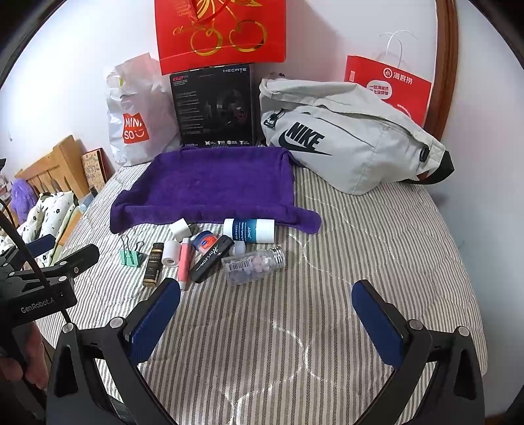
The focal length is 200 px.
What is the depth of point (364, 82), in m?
0.338
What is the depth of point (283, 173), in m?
0.375
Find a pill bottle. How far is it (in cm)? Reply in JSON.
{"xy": [252, 230], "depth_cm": 28.3}
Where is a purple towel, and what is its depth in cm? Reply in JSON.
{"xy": [213, 185], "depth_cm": 39.8}
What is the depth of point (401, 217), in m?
0.334
